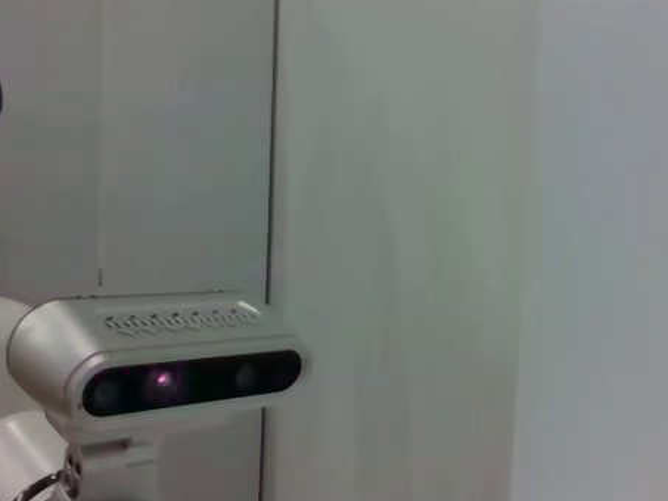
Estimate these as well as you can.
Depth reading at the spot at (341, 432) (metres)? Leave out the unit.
1.79
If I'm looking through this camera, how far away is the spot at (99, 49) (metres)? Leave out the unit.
2.09
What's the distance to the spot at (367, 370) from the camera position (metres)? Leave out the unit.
1.66
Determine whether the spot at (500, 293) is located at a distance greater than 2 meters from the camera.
Nope.
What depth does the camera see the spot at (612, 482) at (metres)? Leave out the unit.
0.67
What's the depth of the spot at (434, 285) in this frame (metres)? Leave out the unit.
1.40
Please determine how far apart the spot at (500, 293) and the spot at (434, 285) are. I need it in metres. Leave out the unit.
0.21
